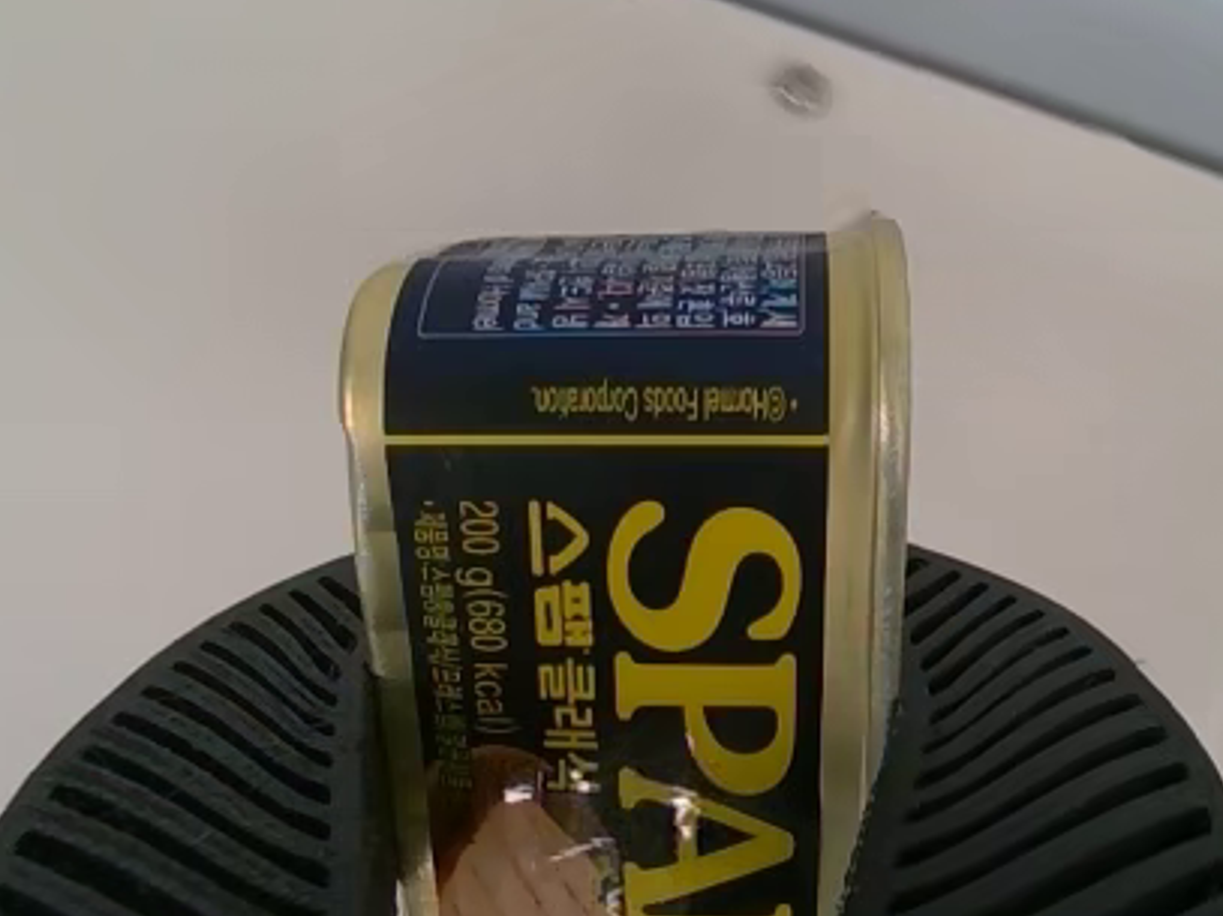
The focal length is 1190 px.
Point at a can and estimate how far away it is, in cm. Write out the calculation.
Pixel: (629, 445)
Edge pixels: (371, 651), (896, 651)
Span in pixels = 896 - 371 = 525 px
Actual span ≈ 4.4 cm
Distance from the camera = focal length * actual span / span in pixels = 1190 * 4.4 / 525 = 10.0 cm
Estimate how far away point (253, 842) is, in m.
0.083
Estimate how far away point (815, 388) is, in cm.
9.1
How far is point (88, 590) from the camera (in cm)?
28.4
